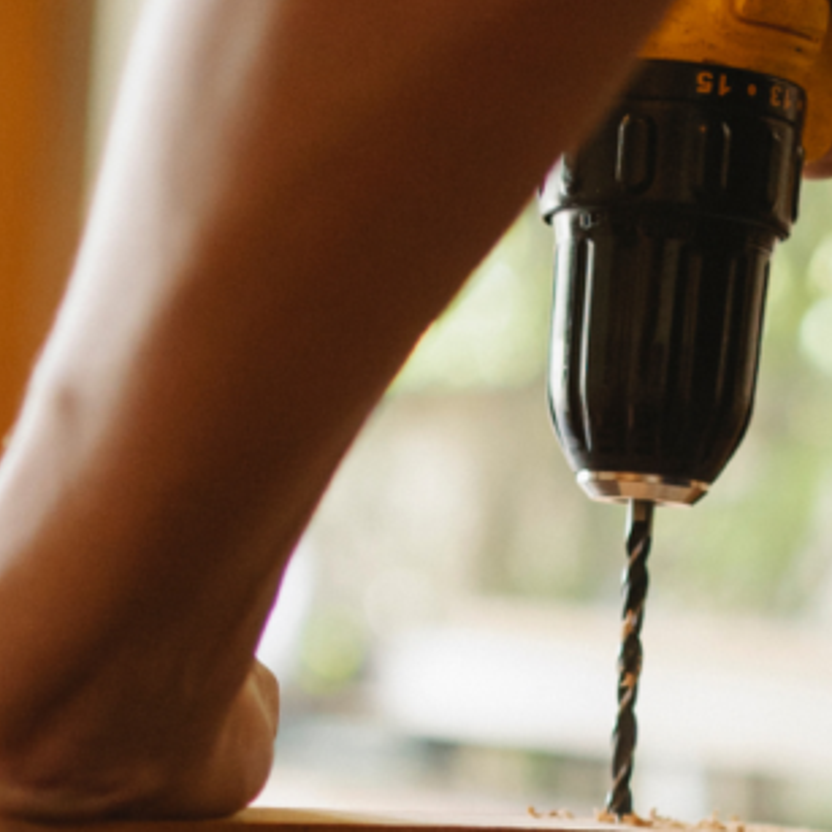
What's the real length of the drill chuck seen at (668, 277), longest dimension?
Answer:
3.2 inches
